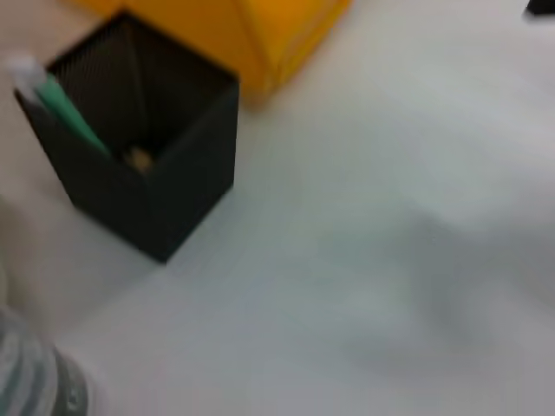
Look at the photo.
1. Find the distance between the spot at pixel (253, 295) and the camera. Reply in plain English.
Around 35.1 centimetres.
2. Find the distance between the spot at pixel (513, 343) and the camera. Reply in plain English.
Around 35.2 centimetres.
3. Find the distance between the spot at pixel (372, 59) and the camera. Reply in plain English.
Around 47.4 centimetres.
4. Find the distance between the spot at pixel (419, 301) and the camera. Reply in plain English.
Around 36.1 centimetres.
